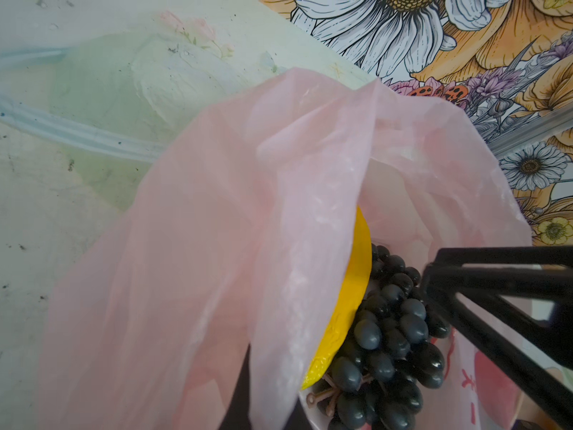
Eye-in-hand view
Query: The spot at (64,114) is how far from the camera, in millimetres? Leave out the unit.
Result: 151
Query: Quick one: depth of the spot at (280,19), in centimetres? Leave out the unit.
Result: 36.8
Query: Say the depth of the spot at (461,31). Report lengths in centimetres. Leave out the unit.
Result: 45.6
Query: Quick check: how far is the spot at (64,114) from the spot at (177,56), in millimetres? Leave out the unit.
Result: 119
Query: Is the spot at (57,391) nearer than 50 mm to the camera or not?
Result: no
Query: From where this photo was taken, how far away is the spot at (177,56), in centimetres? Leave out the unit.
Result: 22.5
